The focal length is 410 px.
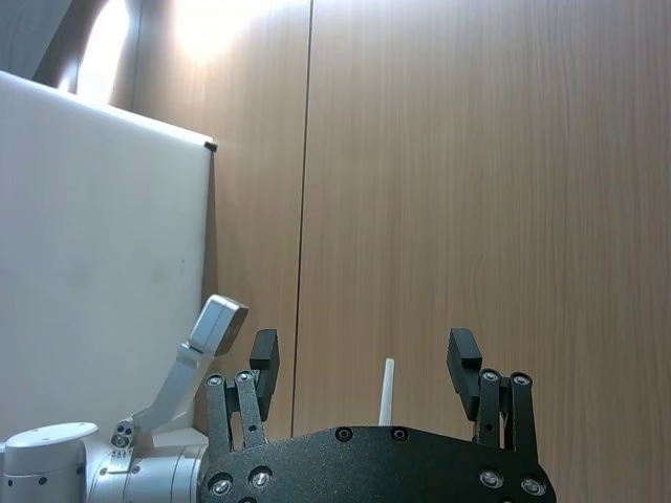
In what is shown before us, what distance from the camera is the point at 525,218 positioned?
45.5 cm

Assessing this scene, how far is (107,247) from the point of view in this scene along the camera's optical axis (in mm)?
806

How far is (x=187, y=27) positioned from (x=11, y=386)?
101.0 cm

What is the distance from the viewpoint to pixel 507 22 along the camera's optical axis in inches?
19.30

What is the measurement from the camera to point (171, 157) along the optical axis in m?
0.913

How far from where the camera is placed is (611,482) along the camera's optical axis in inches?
14.95

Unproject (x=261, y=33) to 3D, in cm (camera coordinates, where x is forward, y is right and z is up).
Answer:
(88.5, -16.4, 47.4)

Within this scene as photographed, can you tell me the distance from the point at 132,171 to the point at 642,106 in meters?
0.850

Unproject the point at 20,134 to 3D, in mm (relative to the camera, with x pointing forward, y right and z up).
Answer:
(705, -548, 203)

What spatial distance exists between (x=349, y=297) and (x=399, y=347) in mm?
118

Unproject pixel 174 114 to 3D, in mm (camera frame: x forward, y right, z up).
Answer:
(1188, -473, 397)

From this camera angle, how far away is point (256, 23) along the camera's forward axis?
2.974 feet

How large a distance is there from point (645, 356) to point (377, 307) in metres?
0.317

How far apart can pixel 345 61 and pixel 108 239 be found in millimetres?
564

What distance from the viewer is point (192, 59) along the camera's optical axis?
3.728 feet

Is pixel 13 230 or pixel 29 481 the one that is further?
pixel 13 230

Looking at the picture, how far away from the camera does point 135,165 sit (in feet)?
2.802

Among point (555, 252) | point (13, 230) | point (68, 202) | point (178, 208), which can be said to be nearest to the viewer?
point (555, 252)

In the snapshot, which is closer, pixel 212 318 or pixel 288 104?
pixel 212 318

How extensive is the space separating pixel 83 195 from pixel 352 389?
2.023 ft

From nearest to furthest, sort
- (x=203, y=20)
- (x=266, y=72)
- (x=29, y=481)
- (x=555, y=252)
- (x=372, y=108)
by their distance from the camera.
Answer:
(x=29, y=481), (x=555, y=252), (x=372, y=108), (x=266, y=72), (x=203, y=20)

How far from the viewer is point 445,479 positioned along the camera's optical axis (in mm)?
102

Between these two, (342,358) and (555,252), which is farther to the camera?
(342,358)
